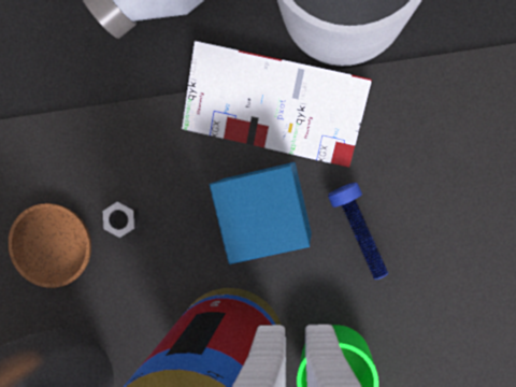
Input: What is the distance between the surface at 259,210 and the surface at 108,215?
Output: 10.5 centimetres
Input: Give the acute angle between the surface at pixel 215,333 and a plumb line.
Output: 0 deg
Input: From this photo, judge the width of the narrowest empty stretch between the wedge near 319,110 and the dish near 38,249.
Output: 8.5 centimetres
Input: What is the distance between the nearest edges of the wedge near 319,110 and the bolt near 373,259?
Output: 1.0 centimetres
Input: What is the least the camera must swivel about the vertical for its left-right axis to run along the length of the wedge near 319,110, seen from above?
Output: 13 deg
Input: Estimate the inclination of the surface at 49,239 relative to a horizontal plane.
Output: 0 deg
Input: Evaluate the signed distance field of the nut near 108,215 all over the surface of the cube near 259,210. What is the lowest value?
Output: 5.8 centimetres
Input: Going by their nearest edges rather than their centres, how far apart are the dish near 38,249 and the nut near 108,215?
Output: 1.2 centimetres
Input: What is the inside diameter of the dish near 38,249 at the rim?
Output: 4.9 centimetres
